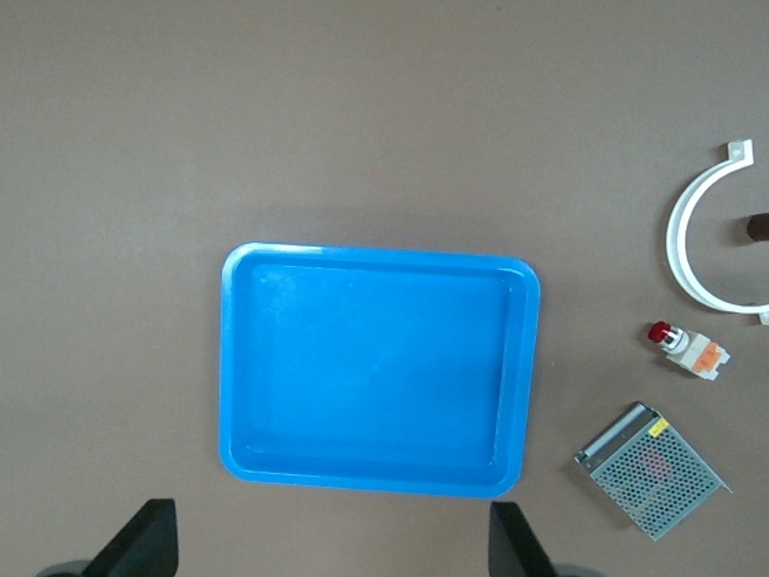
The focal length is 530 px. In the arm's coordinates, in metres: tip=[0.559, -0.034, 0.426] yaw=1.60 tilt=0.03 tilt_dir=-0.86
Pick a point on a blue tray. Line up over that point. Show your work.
Blue tray: at (379, 365)
Where the gripper would land: (367, 344)
Offset right in the picture ≈ 0.012 m
Offset up in the picture ≈ -0.023 m
Picture right, in the arm's axes = (cos(yaw), sin(yaw)) = (cos(1.60), sin(1.60)) = (-0.029, 1.000)
Picture up, in the arm's axes = (-sin(yaw), cos(yaw)) = (-1.000, -0.029)
Move = offset right * picture right + offset up * picture up = 0.012 * (-0.029, 1.000) + (-0.023) * (-1.000, -0.029) = (0.023, 0.013) m
Goal = tip + move = (0.559, -0.034) + (0.023, 0.013) = (0.582, -0.021) m
Distance to move = sqrt(0.023^2 + 0.013^2) = 0.026 m
Lined up before moving (within 0.02 m)? 0.026 >= 0.02, so no
